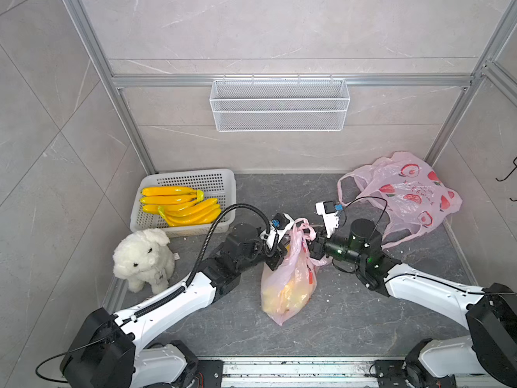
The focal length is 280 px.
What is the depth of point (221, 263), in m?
0.641
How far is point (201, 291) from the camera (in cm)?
54.5
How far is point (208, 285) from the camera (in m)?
0.560
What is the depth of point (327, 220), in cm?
71.4
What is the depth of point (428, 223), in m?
0.995
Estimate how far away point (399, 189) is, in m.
1.074
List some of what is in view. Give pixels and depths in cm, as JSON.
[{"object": "pink strawberry plastic bag", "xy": [412, 196], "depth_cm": 104.1}, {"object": "orange yellow banana bunch", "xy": [178, 206], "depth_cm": 106.9}]
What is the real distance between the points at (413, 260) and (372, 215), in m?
0.222
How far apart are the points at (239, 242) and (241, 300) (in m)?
0.366
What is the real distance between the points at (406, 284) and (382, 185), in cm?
60.0
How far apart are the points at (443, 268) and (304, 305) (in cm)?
51.1
